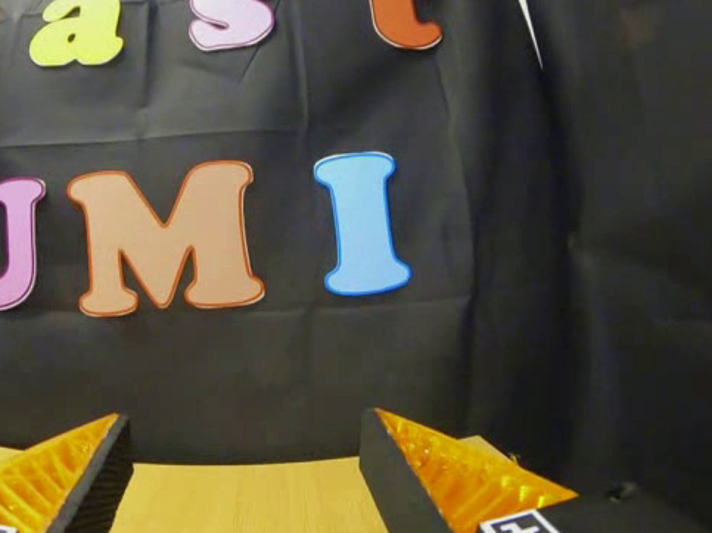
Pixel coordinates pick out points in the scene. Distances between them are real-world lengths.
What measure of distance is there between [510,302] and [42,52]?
3.917 feet

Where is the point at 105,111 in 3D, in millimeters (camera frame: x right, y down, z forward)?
(-491, -362, 838)

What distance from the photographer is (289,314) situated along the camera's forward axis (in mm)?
862

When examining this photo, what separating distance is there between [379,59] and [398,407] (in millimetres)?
789

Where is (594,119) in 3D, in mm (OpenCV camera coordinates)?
(586, -367, 1004)

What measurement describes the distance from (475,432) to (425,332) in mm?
273

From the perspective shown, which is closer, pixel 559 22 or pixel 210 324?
pixel 210 324

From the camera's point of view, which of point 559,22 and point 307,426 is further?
point 559,22

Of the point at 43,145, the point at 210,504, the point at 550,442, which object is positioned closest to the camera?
the point at 210,504

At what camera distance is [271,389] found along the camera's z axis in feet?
2.784

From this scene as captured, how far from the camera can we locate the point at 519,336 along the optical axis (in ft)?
3.145

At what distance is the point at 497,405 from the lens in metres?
0.943

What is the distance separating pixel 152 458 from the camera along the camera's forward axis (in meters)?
0.799

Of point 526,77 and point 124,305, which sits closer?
point 124,305

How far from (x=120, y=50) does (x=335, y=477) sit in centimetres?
104.7

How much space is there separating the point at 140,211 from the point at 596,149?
999 mm

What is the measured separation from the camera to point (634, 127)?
920 mm

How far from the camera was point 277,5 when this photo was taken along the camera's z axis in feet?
3.014

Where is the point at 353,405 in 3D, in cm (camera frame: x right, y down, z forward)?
(0.5, 29.1, 87.4)

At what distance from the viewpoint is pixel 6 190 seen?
30.93 inches

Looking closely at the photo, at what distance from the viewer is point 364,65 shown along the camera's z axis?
0.933 m

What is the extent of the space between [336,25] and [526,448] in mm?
1120

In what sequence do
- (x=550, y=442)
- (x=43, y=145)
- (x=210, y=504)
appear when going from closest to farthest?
(x=210, y=504), (x=43, y=145), (x=550, y=442)
